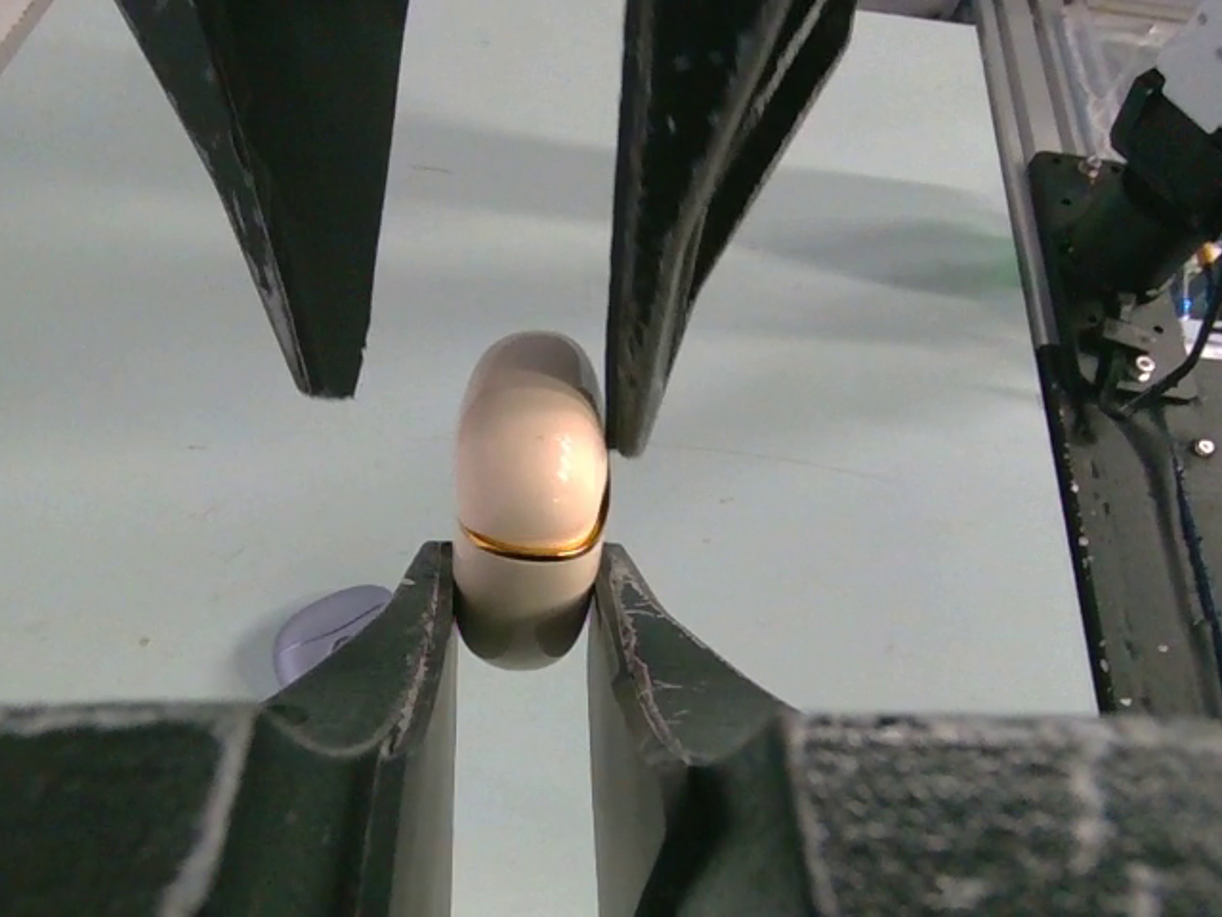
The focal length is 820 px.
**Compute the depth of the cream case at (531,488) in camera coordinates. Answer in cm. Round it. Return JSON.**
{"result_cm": 11}

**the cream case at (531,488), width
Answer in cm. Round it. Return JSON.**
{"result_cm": 2}

